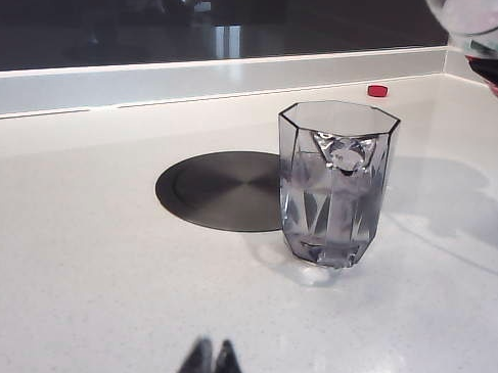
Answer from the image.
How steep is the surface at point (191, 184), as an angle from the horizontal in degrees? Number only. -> 0
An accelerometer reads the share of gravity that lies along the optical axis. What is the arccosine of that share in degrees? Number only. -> 64
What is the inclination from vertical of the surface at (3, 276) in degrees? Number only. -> 90
